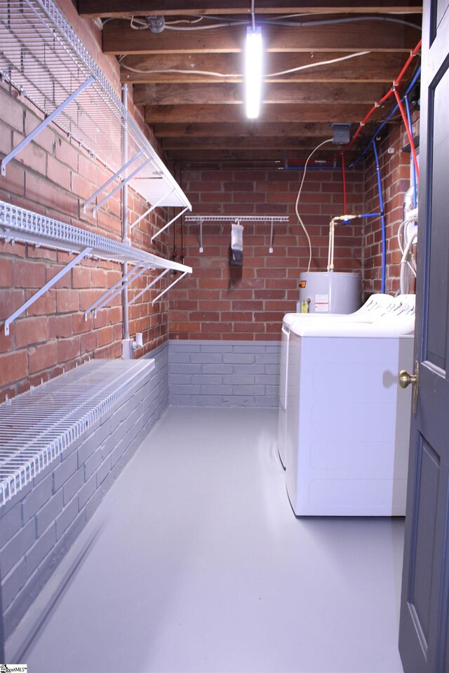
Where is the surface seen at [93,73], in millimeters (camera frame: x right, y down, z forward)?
(-401, -804, 1422)

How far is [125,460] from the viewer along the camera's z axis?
290cm

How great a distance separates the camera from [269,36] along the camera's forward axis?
2.48 meters

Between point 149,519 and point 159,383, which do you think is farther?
point 159,383

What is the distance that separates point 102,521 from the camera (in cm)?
222

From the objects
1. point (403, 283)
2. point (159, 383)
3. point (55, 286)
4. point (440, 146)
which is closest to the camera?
point (440, 146)

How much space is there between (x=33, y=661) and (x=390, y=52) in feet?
10.8

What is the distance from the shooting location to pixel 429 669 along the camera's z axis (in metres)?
1.13

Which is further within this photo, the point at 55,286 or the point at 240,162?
the point at 240,162

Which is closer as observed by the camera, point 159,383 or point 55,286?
point 55,286

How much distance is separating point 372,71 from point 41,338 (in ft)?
7.99

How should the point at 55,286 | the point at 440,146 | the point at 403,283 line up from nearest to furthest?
1. the point at 440,146
2. the point at 55,286
3. the point at 403,283

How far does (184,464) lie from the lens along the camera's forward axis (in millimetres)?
2973

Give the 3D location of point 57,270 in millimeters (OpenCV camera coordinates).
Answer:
(-695, -272, 1929)

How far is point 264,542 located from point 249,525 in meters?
0.16

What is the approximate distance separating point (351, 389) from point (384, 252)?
1818 millimetres

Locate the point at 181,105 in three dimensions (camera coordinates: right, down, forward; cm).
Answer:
(-32, -171, 344)

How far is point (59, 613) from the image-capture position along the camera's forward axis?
158 cm

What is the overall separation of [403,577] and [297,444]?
93cm

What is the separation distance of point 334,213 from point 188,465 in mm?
2806

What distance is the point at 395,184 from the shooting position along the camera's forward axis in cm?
339

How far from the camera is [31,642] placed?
56.7 inches

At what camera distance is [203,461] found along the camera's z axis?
3027 millimetres
